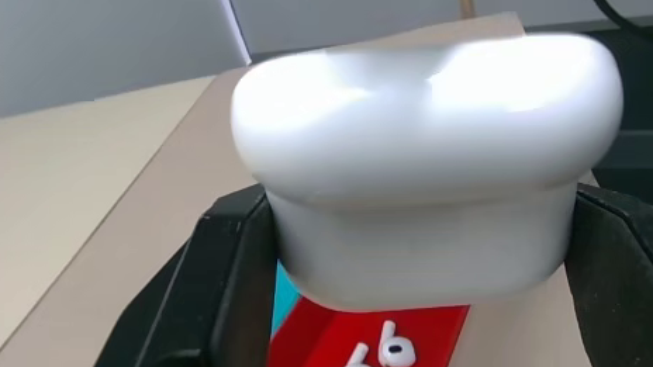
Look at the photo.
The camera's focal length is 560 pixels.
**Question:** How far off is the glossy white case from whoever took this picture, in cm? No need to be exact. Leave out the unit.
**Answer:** 7

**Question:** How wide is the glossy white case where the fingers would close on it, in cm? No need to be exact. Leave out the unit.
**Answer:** 5

